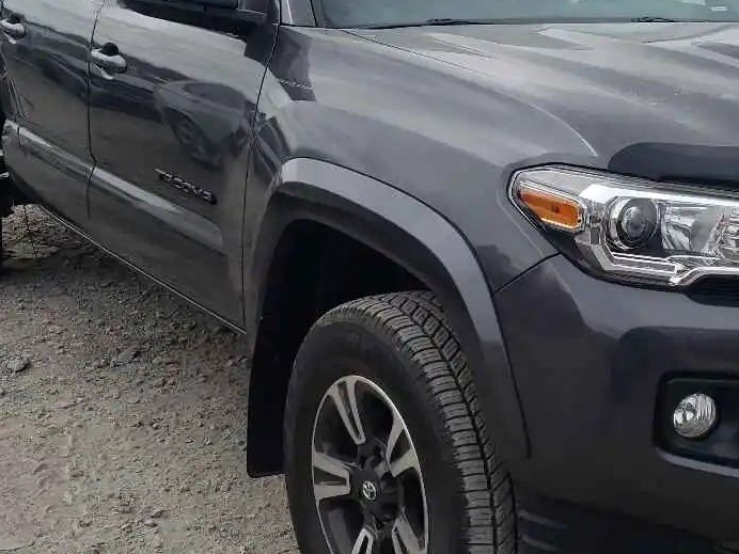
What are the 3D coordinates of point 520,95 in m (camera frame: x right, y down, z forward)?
(0.31, -0.37, 2.57)

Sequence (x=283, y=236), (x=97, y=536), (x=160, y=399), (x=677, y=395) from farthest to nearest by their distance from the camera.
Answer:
(x=160, y=399) > (x=97, y=536) > (x=283, y=236) > (x=677, y=395)

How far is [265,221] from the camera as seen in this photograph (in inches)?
124

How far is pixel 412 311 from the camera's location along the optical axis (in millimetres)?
2717

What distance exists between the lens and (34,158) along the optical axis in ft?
16.1

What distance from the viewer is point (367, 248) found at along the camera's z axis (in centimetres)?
303

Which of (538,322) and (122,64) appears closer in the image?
(538,322)

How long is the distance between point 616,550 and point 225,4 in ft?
5.59

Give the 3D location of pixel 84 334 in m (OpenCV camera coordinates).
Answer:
(-1.13, 0.23, 5.29)

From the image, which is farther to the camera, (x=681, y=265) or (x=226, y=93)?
(x=226, y=93)

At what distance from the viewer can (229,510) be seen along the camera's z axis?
12.6ft

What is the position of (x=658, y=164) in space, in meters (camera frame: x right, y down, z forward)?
(0.53, -0.20, 2.29)

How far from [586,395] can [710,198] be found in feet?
1.38

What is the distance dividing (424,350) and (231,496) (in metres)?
1.49

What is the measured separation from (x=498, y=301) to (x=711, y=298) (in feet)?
1.31

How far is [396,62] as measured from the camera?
2915mm

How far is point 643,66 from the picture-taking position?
2762 millimetres

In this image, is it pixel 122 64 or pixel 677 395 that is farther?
pixel 122 64

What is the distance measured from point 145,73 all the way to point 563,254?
194 centimetres

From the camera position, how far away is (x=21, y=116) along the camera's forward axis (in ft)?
16.5

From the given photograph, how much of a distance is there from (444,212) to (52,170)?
8.40 feet

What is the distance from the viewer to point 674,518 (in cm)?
231

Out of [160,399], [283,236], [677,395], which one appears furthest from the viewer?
[160,399]
